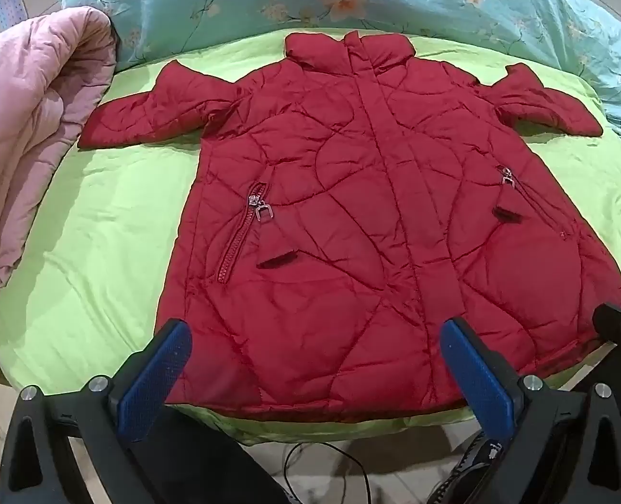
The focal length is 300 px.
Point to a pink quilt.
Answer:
(10, 127)

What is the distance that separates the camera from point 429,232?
0.940 feet

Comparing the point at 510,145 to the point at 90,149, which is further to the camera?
the point at 90,149

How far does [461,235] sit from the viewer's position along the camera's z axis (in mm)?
280

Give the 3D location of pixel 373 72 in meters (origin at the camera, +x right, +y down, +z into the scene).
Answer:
(0.114, -0.327, 0.461)

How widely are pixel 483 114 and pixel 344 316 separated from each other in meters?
0.383

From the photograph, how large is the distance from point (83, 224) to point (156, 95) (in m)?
0.239

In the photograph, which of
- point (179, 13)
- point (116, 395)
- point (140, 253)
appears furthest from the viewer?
point (179, 13)

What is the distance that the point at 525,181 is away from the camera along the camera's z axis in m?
0.307

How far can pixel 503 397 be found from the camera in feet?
0.208

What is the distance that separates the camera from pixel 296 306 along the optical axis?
0.868ft

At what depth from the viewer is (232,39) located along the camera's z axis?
20.52 inches

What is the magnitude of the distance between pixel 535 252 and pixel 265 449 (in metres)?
0.596

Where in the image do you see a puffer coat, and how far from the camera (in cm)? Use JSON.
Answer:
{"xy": [355, 218], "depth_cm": 30.5}

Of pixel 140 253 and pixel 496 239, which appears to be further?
pixel 140 253

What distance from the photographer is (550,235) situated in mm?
254

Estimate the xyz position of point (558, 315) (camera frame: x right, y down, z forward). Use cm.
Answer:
(24.2, 6.7, 21.1)

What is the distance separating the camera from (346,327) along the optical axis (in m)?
0.247

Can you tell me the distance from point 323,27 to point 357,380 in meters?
0.662
